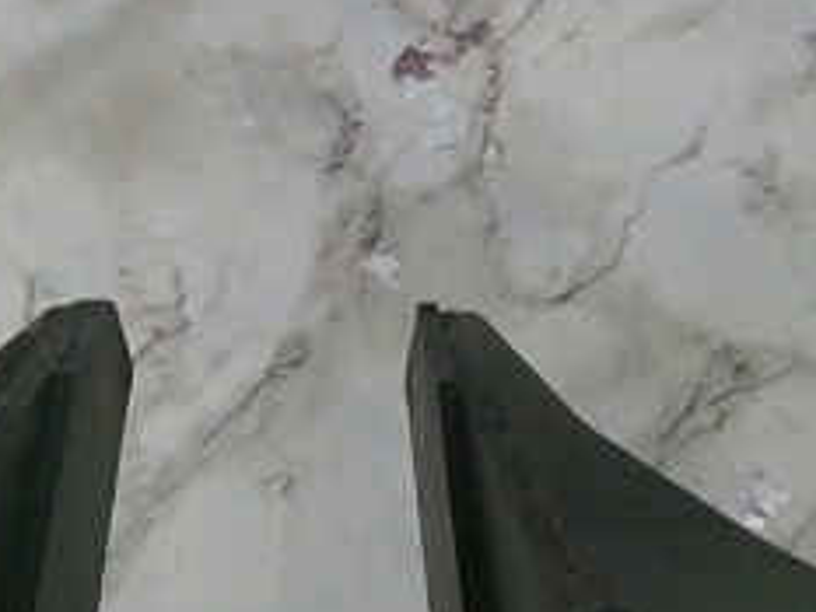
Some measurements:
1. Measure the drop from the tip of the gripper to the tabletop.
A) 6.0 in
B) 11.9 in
A)
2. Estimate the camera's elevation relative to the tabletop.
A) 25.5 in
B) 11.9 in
B)
